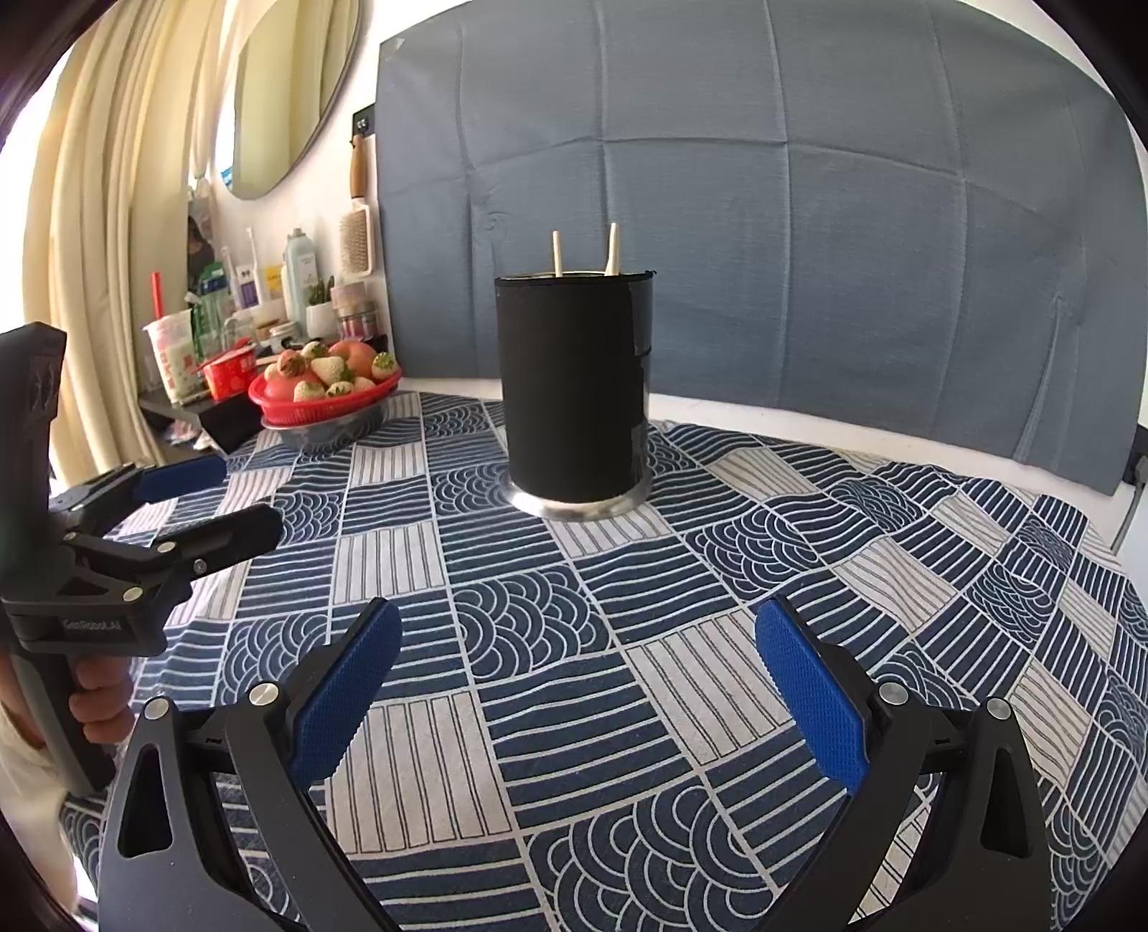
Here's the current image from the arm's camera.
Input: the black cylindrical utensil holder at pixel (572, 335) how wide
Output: 9.4 cm
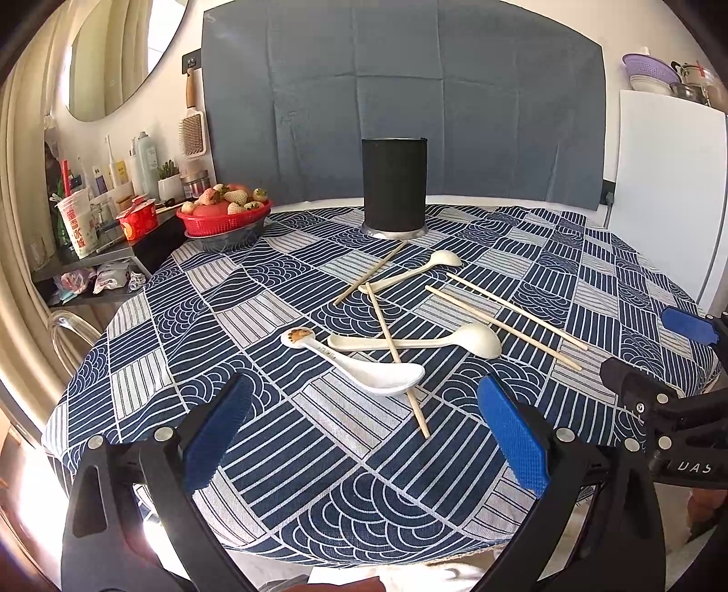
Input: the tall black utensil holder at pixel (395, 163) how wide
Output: 9.9 cm
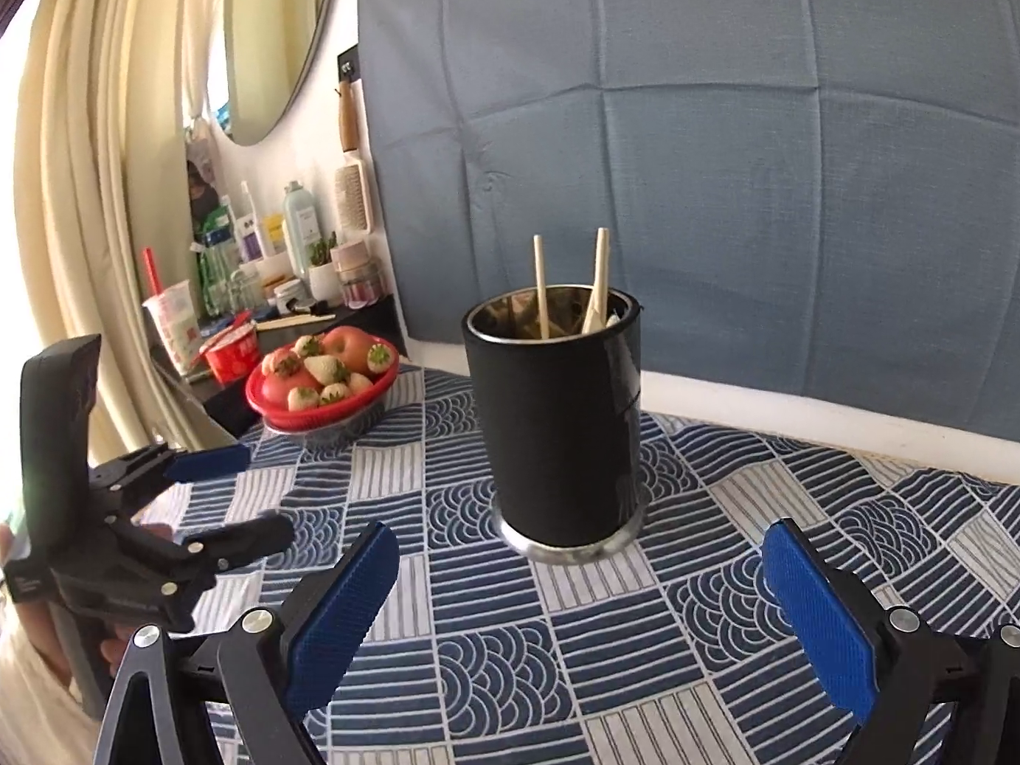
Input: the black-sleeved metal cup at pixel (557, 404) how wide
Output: 9.5 cm
